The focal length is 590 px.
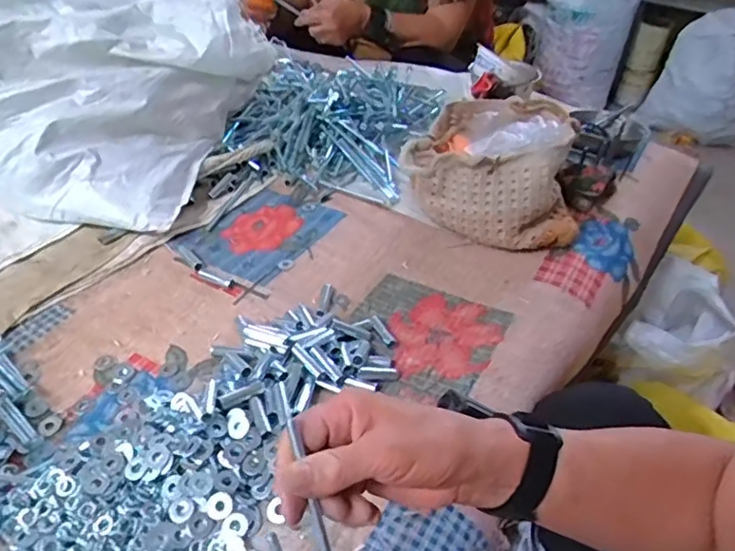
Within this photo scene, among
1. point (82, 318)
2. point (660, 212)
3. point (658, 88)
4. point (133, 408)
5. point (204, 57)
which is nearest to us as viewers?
point (133, 408)

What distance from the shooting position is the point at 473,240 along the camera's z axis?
2.404ft

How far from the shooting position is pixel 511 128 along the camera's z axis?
0.696 metres

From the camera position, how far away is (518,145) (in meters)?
0.686

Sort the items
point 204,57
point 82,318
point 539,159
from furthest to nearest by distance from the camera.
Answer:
point 204,57, point 539,159, point 82,318

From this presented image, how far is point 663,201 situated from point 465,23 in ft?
2.136

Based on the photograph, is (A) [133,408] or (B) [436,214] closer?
(A) [133,408]

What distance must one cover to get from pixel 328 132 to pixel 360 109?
7.5 centimetres

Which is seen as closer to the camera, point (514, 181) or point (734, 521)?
point (734, 521)

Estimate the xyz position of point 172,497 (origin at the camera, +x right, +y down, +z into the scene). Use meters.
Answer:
(-0.149, 0.169, 0.453)

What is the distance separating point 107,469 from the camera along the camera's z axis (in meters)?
0.466

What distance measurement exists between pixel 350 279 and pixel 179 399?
0.794ft

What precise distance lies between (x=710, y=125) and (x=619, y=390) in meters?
2.205

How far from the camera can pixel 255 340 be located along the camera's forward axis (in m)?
0.579

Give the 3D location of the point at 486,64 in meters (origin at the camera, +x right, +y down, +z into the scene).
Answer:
(0.201, -0.356, 0.999)

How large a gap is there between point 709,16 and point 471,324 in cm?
225.7

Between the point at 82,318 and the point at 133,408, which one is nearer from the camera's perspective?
the point at 133,408

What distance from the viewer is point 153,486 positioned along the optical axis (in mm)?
456

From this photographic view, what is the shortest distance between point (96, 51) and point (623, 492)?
75.5cm

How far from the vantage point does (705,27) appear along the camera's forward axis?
231.2 centimetres

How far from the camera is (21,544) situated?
419 mm

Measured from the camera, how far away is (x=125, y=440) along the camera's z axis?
0.492m

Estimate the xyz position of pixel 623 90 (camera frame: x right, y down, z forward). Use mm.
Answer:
(1133, -818, 2623)
